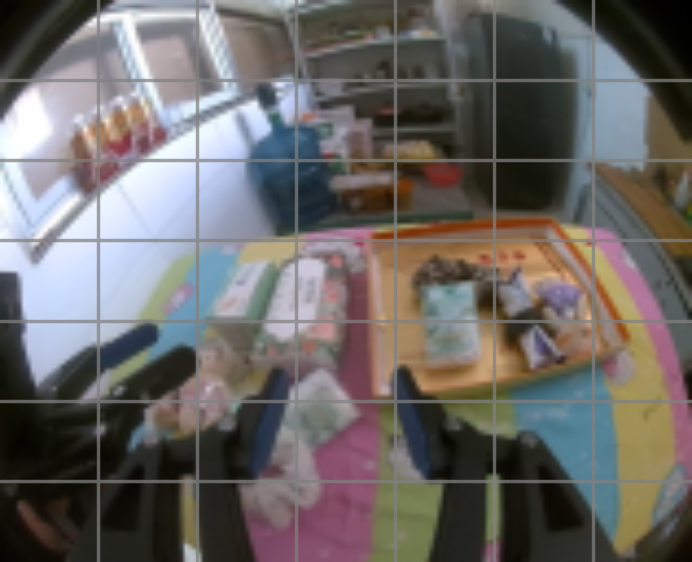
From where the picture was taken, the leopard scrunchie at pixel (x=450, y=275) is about 27.7 centimetres away.
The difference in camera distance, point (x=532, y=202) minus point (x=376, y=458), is 133.7 centimetres.
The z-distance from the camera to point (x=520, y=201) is 156.7 centimetres.
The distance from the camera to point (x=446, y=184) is 101.3 centimetres.
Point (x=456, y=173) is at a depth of 100.4 centimetres.
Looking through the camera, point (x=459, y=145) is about 154.1 centimetres away.
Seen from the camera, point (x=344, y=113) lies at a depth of 103.0 centimetres.
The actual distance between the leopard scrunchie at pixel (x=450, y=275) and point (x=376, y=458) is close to 20.4 centimetres.
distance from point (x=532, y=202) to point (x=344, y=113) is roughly 153.6 centimetres
